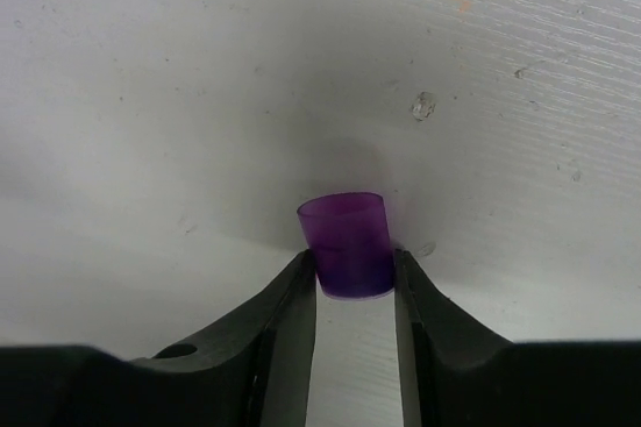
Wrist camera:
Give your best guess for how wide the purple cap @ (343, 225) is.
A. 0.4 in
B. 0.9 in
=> B.
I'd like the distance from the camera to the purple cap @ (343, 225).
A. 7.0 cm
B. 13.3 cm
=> B.
